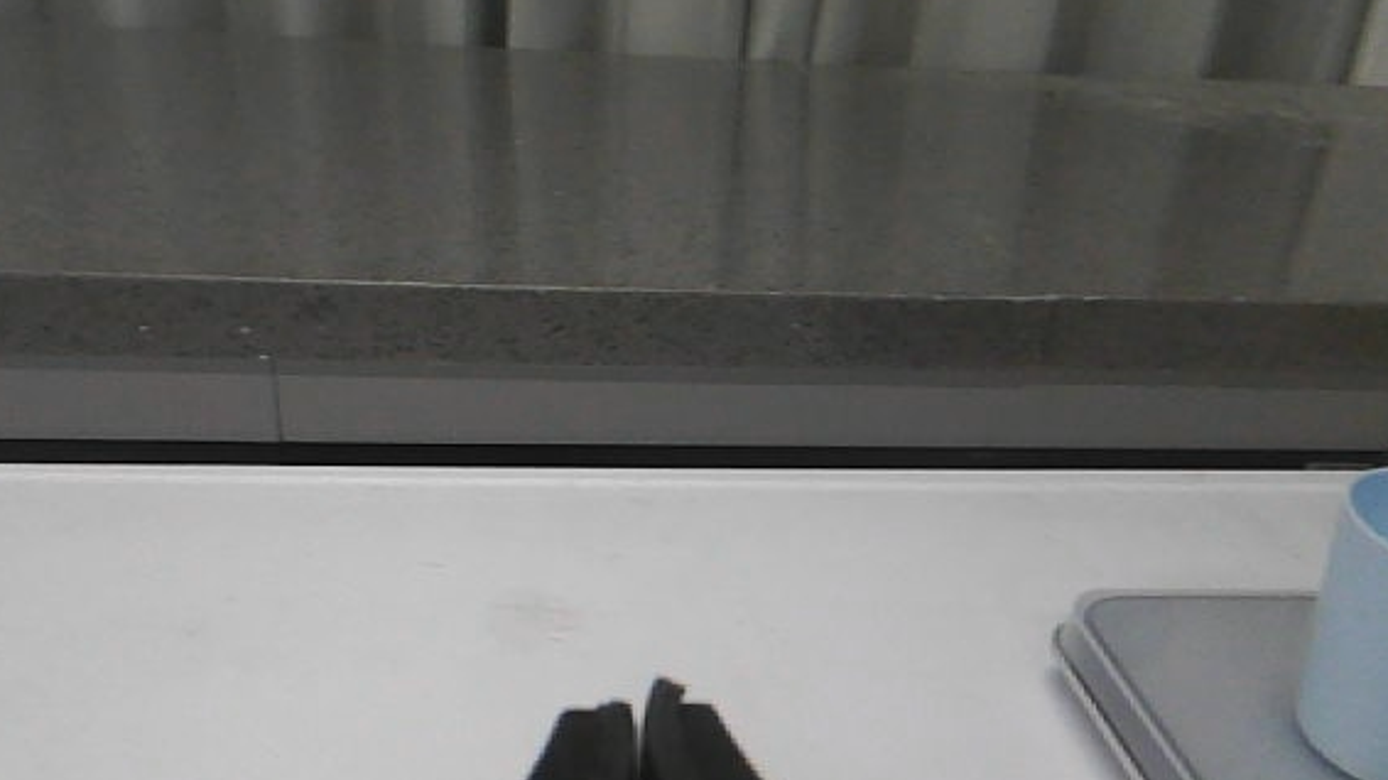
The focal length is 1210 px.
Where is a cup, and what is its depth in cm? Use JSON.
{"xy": [1359, 673], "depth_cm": 36.3}
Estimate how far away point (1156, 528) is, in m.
0.574
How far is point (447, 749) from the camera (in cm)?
41.2
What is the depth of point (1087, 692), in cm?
43.2
